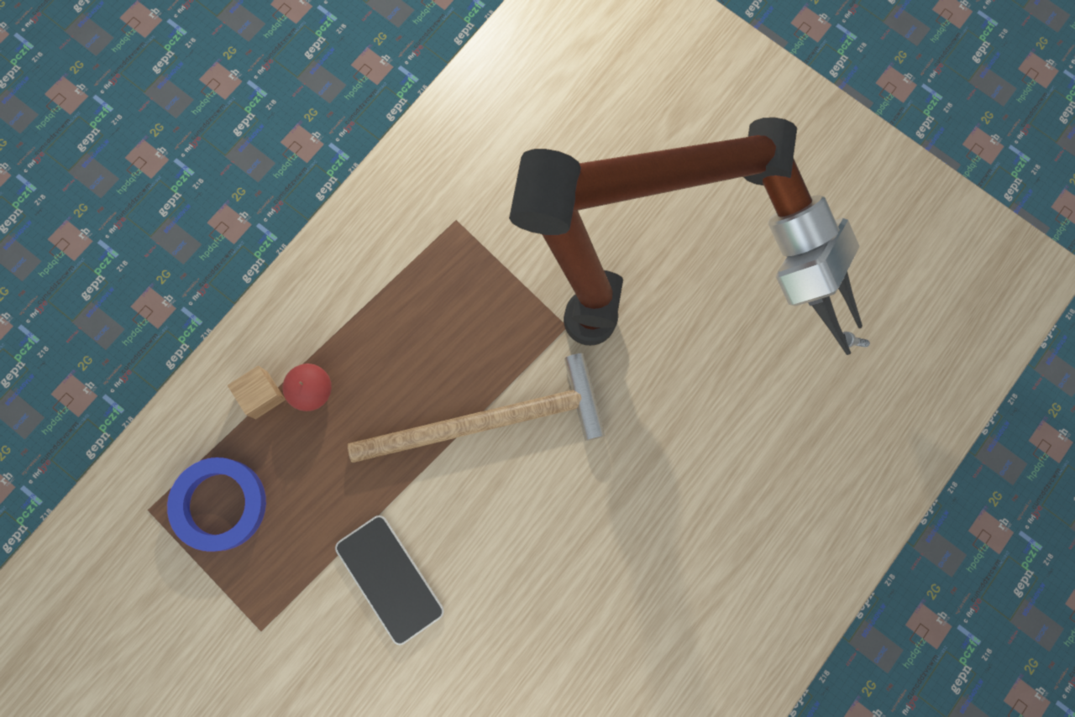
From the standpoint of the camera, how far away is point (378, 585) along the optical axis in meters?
1.108

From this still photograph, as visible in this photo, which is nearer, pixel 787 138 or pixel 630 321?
pixel 787 138

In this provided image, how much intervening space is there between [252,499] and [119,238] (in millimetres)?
1020

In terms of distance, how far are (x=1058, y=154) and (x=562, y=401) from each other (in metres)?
1.481

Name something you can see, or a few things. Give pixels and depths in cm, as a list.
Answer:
- phone [390, 580]: 111.0 cm
- cube [256, 392]: 111.2 cm

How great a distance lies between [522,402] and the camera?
1.146 metres

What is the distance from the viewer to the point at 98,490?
44.46 inches

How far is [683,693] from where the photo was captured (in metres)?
1.104

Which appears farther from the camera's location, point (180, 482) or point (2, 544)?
point (2, 544)

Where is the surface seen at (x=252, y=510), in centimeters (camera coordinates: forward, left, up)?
(110.5, 35.2, -18.7)

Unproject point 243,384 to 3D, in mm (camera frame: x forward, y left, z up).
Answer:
(1114, 366, -32)

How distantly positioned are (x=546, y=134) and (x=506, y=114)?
0.063 metres

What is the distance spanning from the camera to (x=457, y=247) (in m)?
1.202

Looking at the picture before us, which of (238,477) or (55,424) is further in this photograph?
(55,424)

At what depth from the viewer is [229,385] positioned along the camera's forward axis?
1.113 meters

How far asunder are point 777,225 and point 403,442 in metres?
0.520

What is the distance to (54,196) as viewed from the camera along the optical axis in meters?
1.887

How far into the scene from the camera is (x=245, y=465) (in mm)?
1137
